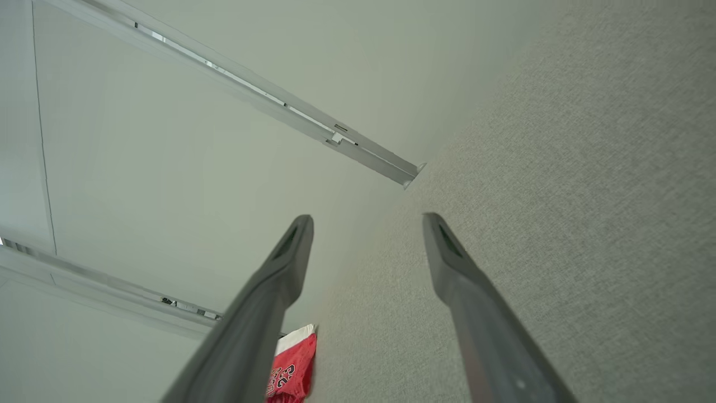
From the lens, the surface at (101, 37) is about 62.6 centimeters away.
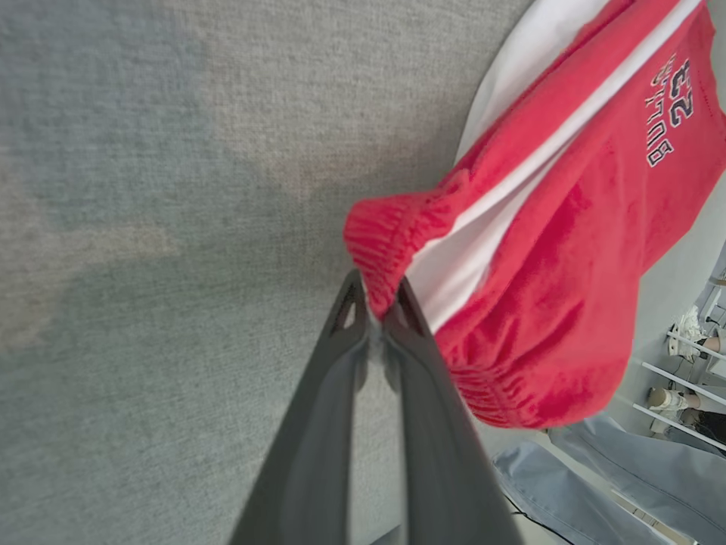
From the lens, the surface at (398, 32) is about 11.6 centimeters away.
